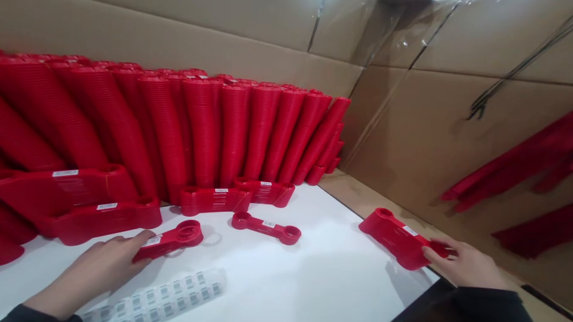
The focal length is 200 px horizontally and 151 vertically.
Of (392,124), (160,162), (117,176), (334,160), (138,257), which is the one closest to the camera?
(138,257)

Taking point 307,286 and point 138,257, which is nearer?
point 138,257

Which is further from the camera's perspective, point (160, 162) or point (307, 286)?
point (160, 162)

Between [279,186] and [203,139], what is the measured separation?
21.9 cm

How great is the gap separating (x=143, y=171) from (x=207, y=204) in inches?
5.97

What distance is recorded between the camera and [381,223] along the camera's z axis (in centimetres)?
44.0

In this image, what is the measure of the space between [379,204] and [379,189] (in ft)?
0.303

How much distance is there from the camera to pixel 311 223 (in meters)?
0.466

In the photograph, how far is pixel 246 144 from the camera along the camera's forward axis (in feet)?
1.455

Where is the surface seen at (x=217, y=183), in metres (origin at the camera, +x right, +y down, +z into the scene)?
(-0.173, 0.074, 0.469)

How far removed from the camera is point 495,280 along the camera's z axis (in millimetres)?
269

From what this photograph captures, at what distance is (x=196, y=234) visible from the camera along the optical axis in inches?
11.16

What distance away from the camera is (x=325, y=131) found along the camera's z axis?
1.711ft

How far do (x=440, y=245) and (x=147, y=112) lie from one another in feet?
1.916

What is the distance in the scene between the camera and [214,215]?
419mm

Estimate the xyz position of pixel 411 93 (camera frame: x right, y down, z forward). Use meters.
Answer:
(0.321, -0.232, 0.556)

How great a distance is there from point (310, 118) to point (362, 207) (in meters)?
0.360

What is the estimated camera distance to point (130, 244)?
0.247 m

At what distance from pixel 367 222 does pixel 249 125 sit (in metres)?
0.405

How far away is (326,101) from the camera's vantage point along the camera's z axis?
49.2cm

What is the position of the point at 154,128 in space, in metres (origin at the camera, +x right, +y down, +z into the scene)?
(-0.222, -0.073, 0.316)

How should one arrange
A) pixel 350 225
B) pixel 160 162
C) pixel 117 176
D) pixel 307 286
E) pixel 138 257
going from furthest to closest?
pixel 350 225, pixel 160 162, pixel 307 286, pixel 117 176, pixel 138 257

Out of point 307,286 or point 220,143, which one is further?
point 220,143
